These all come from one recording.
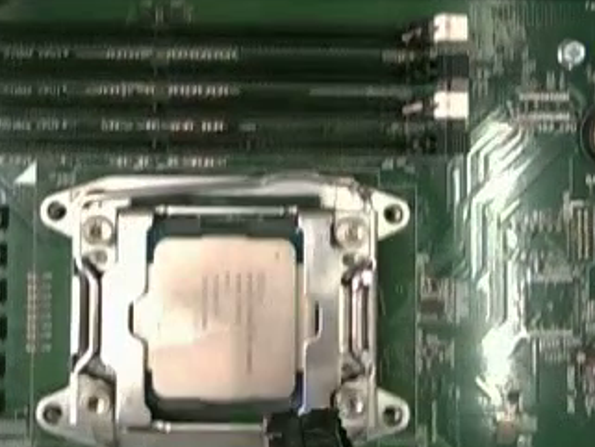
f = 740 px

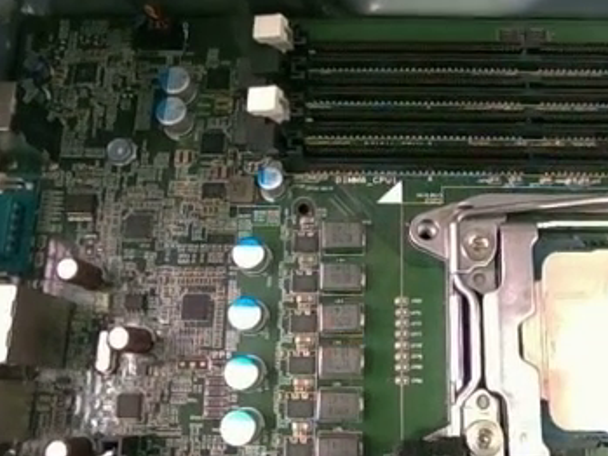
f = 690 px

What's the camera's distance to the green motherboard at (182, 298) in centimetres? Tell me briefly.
18.1 cm or so.
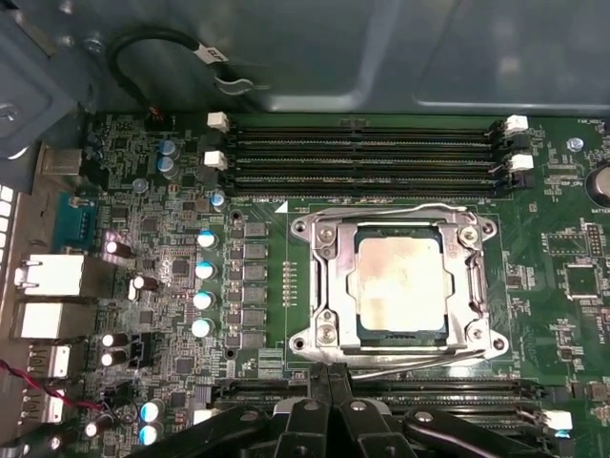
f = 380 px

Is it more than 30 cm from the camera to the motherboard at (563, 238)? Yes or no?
no
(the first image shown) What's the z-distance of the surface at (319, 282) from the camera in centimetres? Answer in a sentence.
The depth is 20.2 cm.
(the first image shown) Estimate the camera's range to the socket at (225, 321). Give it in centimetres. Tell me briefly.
Estimated at 20.0 cm.
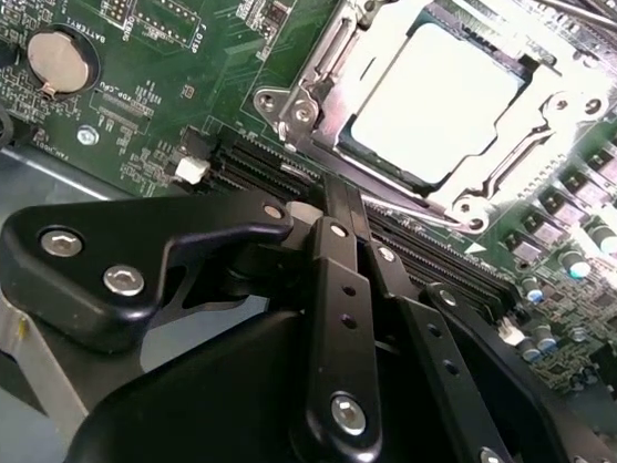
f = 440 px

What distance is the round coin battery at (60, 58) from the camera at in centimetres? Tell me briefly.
Estimated at 14.1 cm.
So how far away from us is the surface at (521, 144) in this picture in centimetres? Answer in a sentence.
The surface at (521, 144) sits about 15.1 cm away.
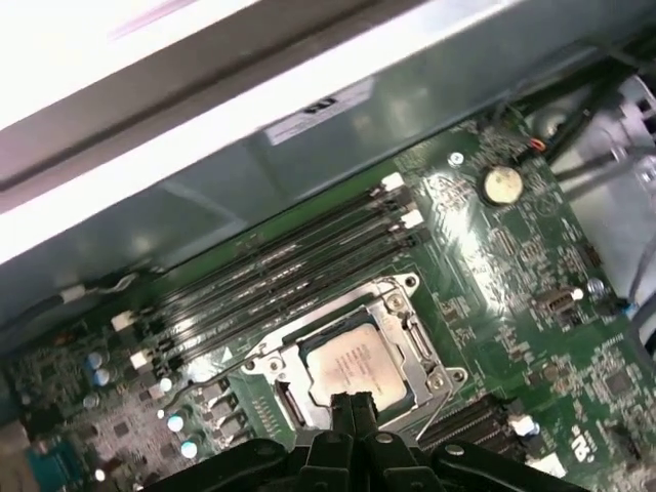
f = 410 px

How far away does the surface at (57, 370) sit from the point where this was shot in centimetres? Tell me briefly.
Roughly 21.0 cm from the viewpoint.
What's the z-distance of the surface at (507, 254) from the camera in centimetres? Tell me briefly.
21.6 cm or so.
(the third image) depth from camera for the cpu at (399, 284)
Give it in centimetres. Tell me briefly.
Maybe 17.5 cm.
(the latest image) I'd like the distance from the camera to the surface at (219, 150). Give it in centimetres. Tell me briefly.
Around 6.5 cm.
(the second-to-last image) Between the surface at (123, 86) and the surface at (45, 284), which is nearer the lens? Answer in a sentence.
The surface at (45, 284) is closest.
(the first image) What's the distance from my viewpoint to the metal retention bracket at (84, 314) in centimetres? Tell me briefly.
Close to 20.1 cm.
